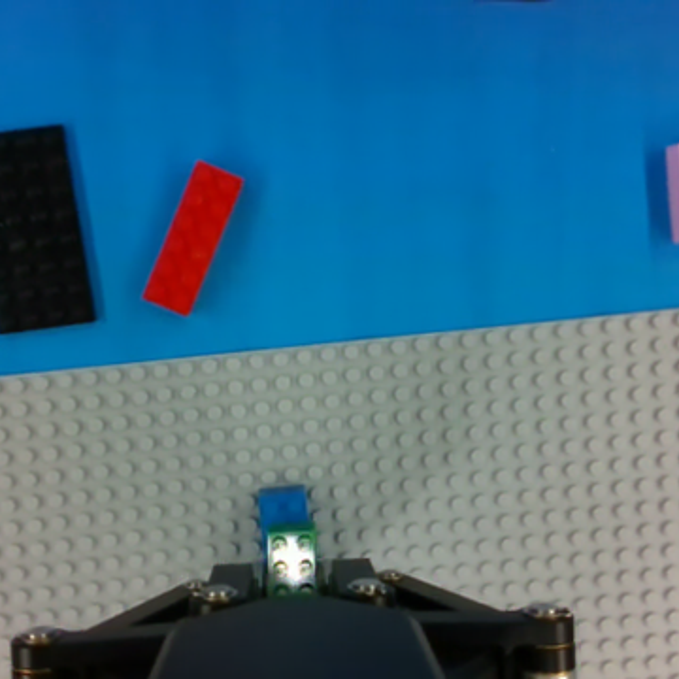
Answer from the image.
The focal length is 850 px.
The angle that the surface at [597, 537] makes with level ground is 5 degrees.
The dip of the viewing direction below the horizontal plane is 83 degrees.
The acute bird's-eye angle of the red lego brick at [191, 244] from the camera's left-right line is 67 degrees.
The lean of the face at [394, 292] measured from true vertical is 90 degrees.
